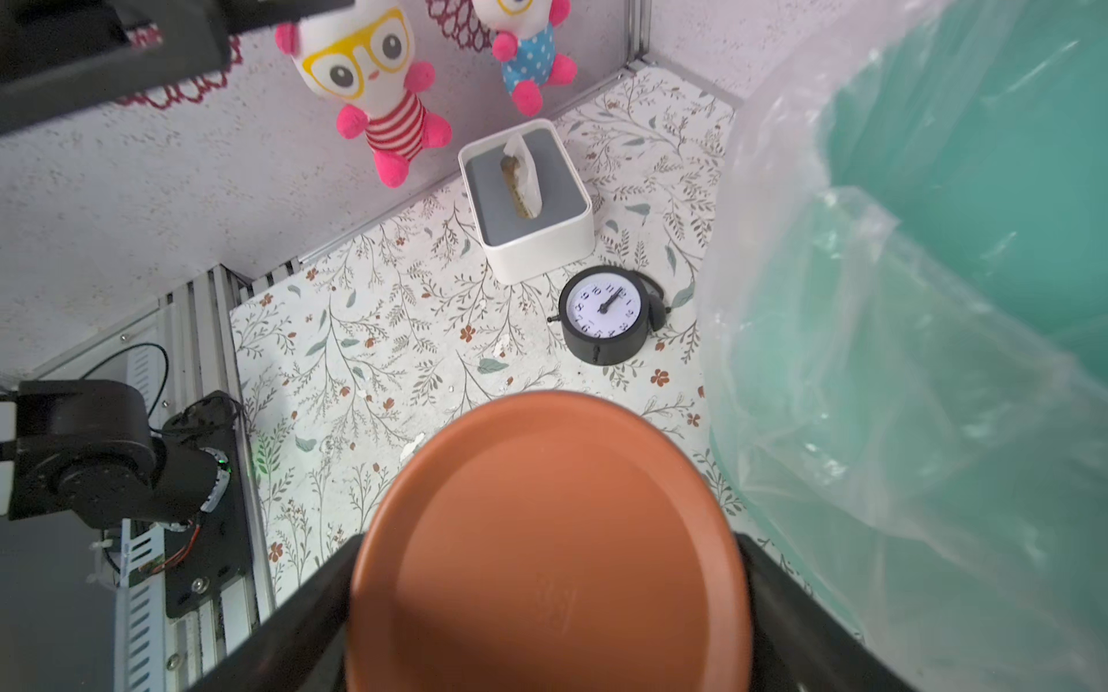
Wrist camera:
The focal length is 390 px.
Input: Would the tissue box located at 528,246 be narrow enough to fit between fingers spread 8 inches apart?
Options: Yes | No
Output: Yes
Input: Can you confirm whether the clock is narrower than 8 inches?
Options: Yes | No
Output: Yes
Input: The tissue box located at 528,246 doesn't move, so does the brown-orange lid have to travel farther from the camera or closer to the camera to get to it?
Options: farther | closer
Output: farther
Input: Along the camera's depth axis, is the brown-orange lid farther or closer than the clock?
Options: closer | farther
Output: closer
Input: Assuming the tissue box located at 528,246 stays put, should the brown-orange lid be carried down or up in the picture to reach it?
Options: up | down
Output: up
